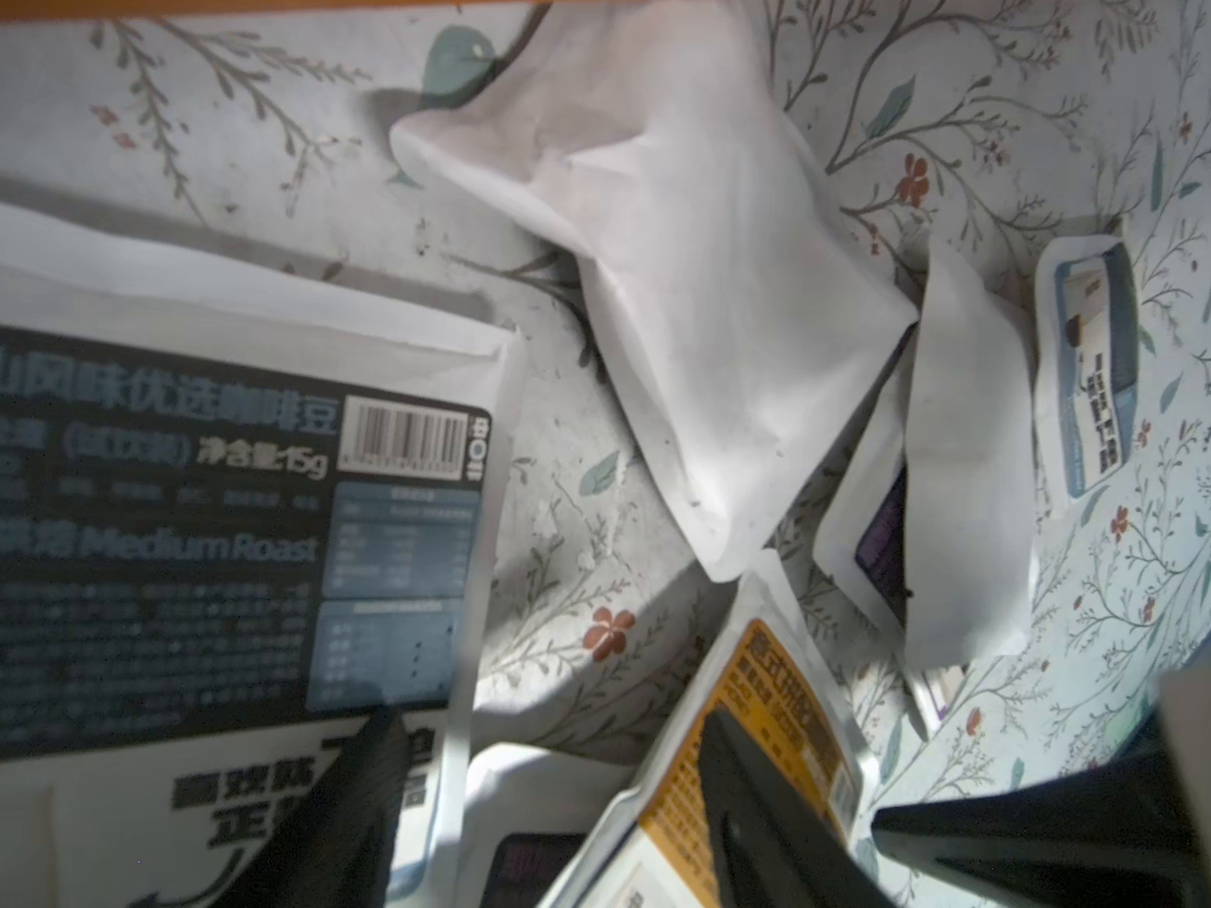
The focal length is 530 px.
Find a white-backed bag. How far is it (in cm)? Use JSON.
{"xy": [631, 144], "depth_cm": 9.9}
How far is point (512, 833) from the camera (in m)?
0.125
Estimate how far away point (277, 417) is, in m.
0.083
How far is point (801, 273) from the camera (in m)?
0.131
